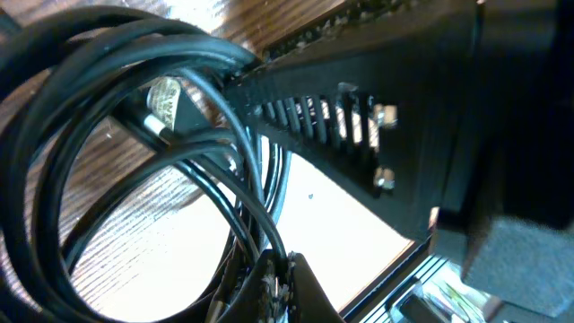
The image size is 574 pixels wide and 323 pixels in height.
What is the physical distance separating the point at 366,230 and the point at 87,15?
0.737 feet

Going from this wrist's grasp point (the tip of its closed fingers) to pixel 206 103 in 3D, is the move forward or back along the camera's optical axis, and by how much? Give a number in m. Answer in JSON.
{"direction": "forward", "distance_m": 0.026}

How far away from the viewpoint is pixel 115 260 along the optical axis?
0.443 feet

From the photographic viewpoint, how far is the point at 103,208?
106mm

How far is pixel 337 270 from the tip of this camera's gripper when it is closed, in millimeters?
172

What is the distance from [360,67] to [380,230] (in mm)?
221

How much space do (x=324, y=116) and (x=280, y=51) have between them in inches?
1.68

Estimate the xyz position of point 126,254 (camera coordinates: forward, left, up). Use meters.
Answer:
(0.137, 0.076, -0.044)

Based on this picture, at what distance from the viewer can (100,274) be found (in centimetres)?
13.4

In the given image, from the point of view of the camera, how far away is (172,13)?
0.102 metres

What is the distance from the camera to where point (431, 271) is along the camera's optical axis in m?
0.318

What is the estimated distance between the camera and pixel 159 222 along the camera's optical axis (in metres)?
0.138

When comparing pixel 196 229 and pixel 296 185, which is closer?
pixel 196 229

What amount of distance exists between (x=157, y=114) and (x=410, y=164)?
0.290 ft

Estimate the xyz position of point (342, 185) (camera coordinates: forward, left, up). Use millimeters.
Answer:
(91, -17, -7)

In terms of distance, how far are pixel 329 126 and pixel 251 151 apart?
0.133ft

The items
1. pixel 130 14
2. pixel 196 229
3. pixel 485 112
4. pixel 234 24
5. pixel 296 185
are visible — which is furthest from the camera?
pixel 296 185

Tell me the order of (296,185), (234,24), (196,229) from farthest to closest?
(296,185)
(196,229)
(234,24)

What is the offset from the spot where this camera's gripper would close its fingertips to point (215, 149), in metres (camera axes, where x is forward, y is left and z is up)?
(0.018, 0.027, 0.039)

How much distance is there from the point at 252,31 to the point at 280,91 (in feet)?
0.159

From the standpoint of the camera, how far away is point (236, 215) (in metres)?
0.121

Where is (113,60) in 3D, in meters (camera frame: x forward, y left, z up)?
(0.078, 0.047, 0.028)

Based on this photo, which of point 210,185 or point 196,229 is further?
point 196,229

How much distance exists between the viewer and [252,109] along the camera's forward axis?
0.101 metres

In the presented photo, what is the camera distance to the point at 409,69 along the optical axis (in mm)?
54

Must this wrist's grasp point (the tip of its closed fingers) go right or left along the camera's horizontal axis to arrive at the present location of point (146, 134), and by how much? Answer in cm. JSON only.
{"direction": "left", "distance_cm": 4.9}

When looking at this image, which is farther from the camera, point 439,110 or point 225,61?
point 225,61
